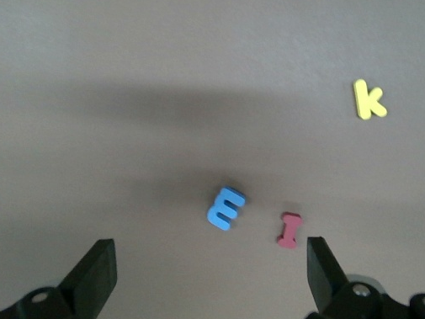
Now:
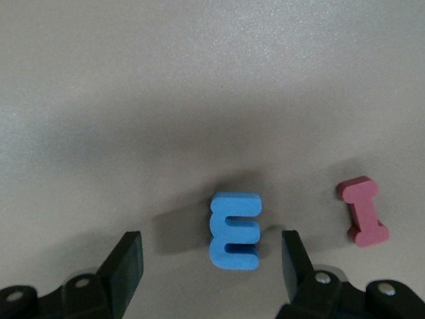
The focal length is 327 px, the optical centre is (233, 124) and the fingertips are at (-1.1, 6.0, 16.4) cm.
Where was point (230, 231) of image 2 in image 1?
[223, 207]
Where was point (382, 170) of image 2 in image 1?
[309, 216]
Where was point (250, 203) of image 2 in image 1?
[239, 199]
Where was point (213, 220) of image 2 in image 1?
[218, 198]
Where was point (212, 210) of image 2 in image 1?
[220, 193]
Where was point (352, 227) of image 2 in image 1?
[280, 235]
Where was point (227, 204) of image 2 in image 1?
[228, 193]
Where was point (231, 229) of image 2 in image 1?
[224, 206]
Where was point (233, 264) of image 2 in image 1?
[216, 223]
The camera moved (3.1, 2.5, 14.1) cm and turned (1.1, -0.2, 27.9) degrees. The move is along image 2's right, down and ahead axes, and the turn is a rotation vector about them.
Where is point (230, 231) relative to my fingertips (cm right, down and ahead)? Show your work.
In image 1: (223, 207)
Lens distortion: small
With the camera's turn undone = (223, 207) rotated by (-1.1, 0.2, -27.9) degrees = (266, 208)
Parallax in x = 266 - 230 = 36 px
Pixels from centre = 266 - 233 = 33 px
Depth = (focal length * move right - pixels from centre * move ahead) / parallax = (327 * 3.1 - 33 * 14.1) / 36 = (1013.7 - 465.3) / 36 = 548.4 / 36 = 15.2 cm
Right of the camera = (x - centre x) * depth / focal length = (230 - 233) * 15.2 / 327 = -0.1 cm
Down from the camera = (y - centre y) * depth / focal length = (231 - 124) * 15.2 / 327 = 5.0 cm
From the fingertips = (right, down, depth) - fingertips = (-0.1, 5.0, 15.2) - (-1.1, 6.0, 16.4) = (1.0, -1.0, -1.2) cm
Between the fingers? maybe
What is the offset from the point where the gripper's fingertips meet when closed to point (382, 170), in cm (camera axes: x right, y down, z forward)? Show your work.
In image 1: (309, 216)
Lens distortion: small
With the camera's turn undone = (309, 216) rotated by (-1.1, 0.2, -27.9) degrees = (346, 176)
Parallax in x = 346 - 382 = -36 px
Pixels from centre = 346 - 233 = 113 px
Depth = (focal length * move right - pixels from centre * move ahead) / parallax = (327 * 3.1 - 113 * 14.1) / (-36) = (1013.7 - 1593.3) / (-36) = -579.6 / (-36) = 16.1 cm
Right of the camera = (x - centre x) * depth / focal length = (382 - 233) * 16.1 / 327 = 7.3 cm
Down from the camera = (y - centre y) * depth / focal length = (170 - 124) * 16.1 / 327 = 2.3 cm
From the fingertips = (right, down, depth) - fingertips = (7.3, 2.3, 16.1) - (-1.1, 6.0, 16.4) = (8.4, -3.7, -0.3) cm
Between the fingers? no
